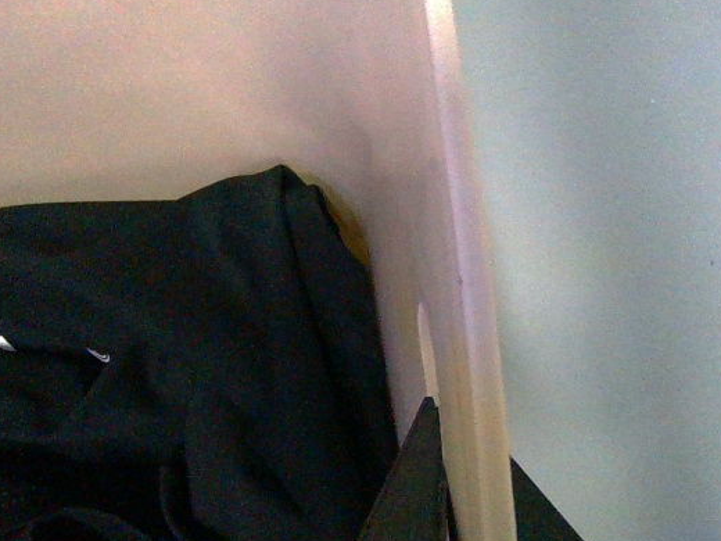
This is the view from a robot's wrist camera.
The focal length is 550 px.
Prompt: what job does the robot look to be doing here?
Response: probably handling a container of dark fabric

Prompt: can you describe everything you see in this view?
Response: a bunched-up piece of black fabric lies on the left, next to a pale, pinkish wall with a raised rim. on the other side of the rim is a plain, light bluish-grey surface. dark pointed shapes, likely parts of the gripper, poke in at the bottom around the rim.

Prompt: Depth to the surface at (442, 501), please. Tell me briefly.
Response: Close to 0.073 metres.

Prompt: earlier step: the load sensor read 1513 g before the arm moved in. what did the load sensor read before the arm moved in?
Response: it read 1513 g.

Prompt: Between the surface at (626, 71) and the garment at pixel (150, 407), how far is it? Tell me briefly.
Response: Somewhere around 0.290 metres.

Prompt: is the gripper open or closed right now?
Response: it's hard to tell, since only dark pointed parts show at the bottom edge of the view.

